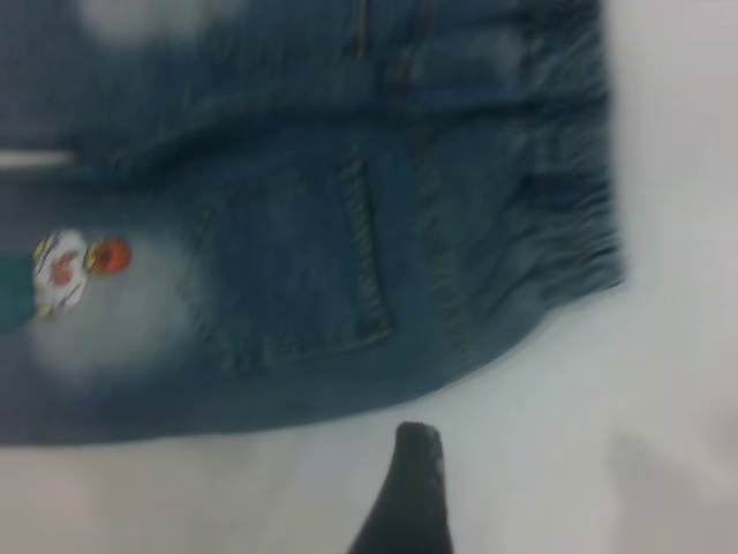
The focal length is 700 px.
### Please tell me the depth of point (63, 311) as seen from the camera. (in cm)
48.8

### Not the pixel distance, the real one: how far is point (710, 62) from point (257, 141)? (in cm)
26.7

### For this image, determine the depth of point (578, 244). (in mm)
373

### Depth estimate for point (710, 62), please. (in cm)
37.3

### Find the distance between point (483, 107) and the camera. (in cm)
40.5

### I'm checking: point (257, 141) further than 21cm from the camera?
Yes.

